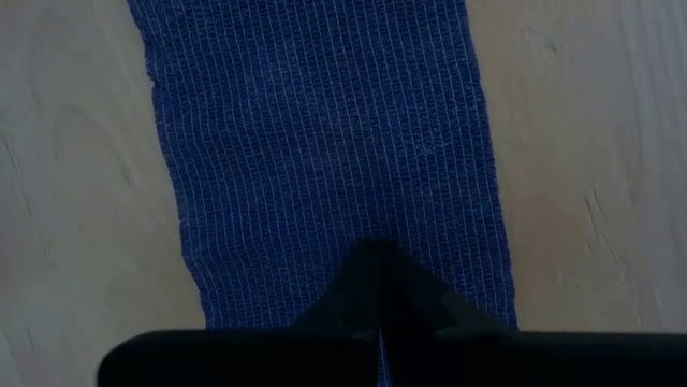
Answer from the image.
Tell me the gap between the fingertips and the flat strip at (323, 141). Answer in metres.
Approximately 0.04 m
